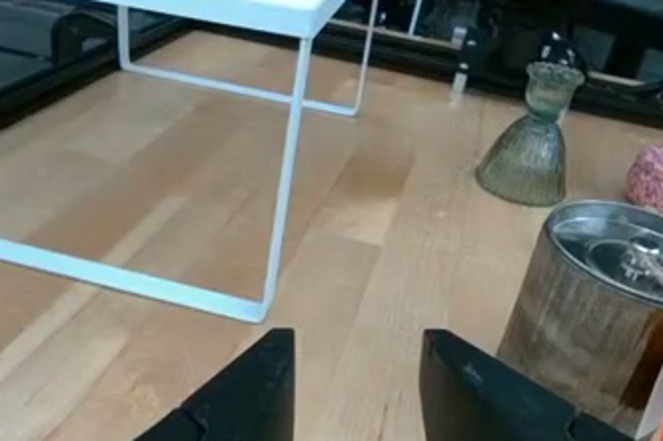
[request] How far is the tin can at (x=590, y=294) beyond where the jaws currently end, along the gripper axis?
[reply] approx. 9.3 centimetres
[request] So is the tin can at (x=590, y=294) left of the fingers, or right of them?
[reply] right
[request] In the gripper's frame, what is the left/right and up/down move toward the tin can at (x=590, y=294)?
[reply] right: 8.4 centimetres and down: 3.0 centimetres
